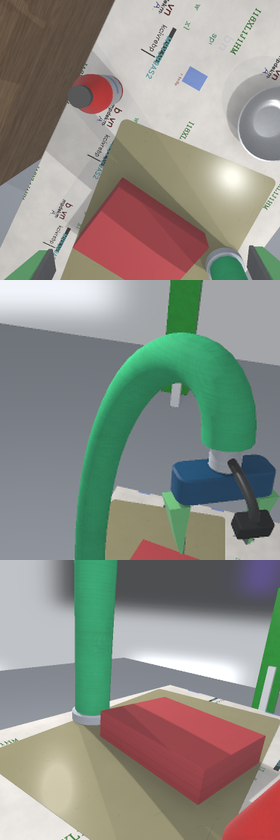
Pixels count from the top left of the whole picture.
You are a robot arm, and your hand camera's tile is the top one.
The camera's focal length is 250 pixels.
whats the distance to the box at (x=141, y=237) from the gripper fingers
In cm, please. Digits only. 42.0
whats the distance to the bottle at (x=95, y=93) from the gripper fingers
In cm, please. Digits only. 26.5
